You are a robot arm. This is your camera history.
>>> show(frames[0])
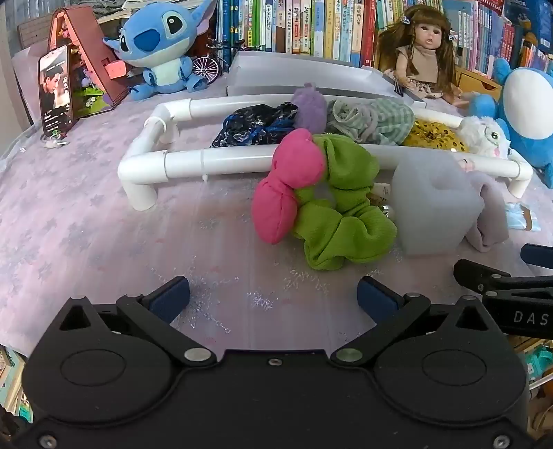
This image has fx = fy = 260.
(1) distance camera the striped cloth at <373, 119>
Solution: Roughly 9 inches.
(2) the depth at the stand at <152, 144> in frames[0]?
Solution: Roughly 8 inches.
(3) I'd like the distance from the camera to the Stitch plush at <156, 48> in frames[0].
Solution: Roughly 13 inches.
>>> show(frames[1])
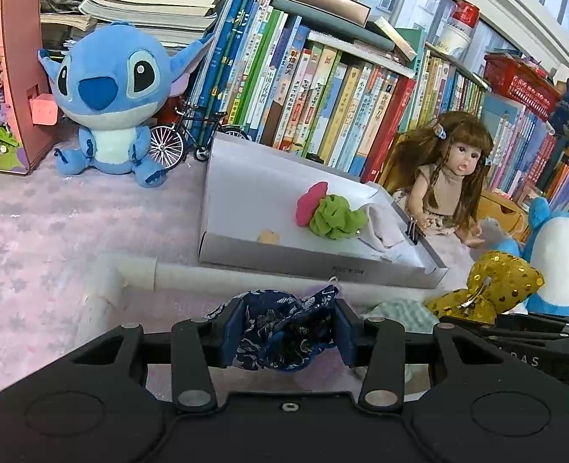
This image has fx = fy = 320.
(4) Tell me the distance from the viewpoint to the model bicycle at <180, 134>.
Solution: Roughly 17 inches.
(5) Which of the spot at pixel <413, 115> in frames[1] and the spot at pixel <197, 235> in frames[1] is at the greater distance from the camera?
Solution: The spot at pixel <413, 115> in frames[1].
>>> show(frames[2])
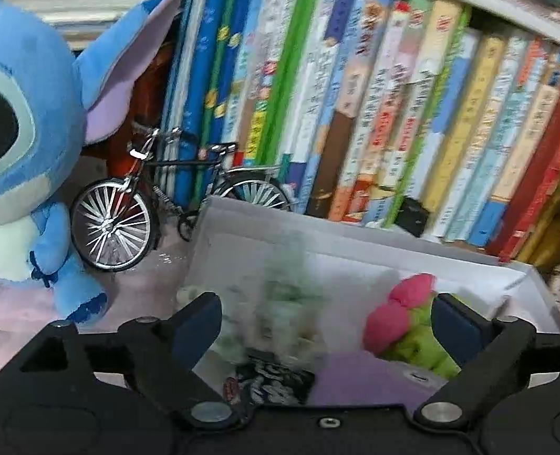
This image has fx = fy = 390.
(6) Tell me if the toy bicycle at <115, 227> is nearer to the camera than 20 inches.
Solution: Yes.
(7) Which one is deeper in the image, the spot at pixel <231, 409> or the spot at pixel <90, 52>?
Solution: The spot at pixel <90, 52>.
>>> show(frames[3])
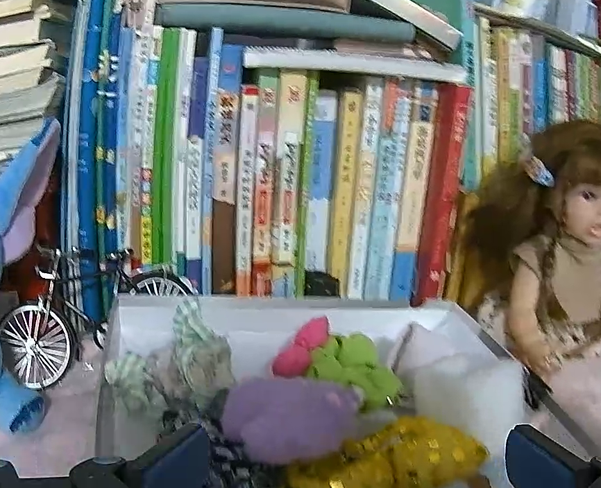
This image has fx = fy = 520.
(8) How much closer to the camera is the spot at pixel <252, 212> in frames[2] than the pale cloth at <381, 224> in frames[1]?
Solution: 5 inches.
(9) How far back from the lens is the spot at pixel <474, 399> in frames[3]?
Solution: Roughly 11 inches.
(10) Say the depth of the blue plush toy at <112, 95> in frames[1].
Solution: Roughly 11 inches.
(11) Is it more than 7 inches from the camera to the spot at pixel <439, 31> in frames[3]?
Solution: Yes.
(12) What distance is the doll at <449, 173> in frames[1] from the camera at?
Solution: Roughly 19 inches.
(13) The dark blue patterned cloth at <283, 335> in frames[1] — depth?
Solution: Roughly 5 inches.
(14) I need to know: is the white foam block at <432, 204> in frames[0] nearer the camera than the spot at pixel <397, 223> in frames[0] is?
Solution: Yes.
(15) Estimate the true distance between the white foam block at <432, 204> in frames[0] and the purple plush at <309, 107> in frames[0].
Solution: Roughly 5 inches.
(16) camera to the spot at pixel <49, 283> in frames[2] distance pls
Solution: Roughly 8 inches.
